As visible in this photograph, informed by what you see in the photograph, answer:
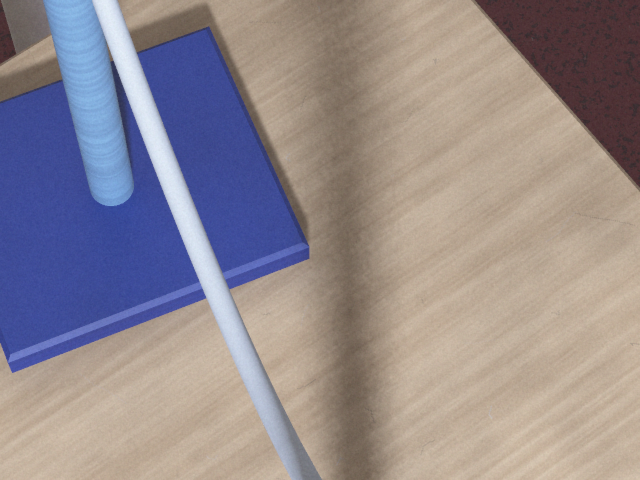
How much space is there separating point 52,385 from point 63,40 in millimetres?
154

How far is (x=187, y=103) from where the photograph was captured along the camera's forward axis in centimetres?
72.8

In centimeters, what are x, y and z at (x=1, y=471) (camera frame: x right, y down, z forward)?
(-11.4, 8.3, 68.5)

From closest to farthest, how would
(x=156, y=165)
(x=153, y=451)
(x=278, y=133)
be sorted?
(x=156, y=165)
(x=153, y=451)
(x=278, y=133)

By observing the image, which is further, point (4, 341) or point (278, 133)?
point (278, 133)

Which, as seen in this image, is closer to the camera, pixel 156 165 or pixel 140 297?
pixel 156 165

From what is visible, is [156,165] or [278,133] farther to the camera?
[278,133]

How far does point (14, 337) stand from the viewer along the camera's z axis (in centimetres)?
69.0

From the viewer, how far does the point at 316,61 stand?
2.469ft

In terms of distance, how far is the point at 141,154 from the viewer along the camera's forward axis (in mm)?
719

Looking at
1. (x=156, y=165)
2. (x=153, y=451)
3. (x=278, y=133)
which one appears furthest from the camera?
(x=278, y=133)

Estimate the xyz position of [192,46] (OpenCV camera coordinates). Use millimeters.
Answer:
(-49, -75, 738)

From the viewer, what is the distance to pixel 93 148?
0.667 m

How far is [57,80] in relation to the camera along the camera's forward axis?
748 millimetres

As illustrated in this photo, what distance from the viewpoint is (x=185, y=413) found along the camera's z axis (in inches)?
27.34

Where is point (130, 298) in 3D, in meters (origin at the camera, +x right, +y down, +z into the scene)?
(-0.069, 0.021, 0.696)

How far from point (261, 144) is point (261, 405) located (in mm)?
262

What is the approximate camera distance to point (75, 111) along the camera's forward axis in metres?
0.644

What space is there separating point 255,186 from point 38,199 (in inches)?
3.19

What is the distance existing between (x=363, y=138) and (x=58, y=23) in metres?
0.182

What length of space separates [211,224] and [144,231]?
0.025 m

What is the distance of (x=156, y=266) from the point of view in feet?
2.300
